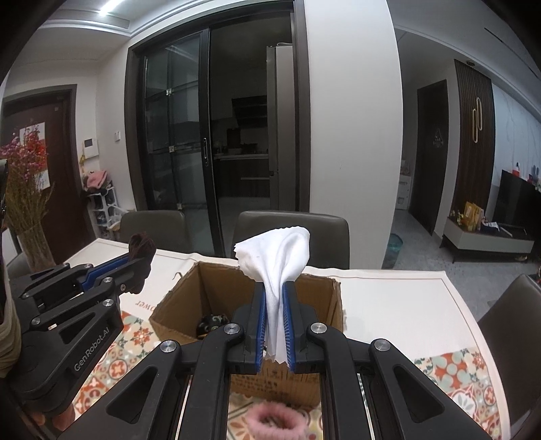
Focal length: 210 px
The range from the camera to the white cloth located at x=277, y=257 is 0.14 m.
The spot at pixel x=139, y=174 sits 1.55 m from the camera.
The distance from the spot at pixel x=132, y=271 to the spot at pixel x=347, y=92 is 1.31 m.
By my estimate, the spot at pixel x=282, y=203 is 1.57 m from the camera.
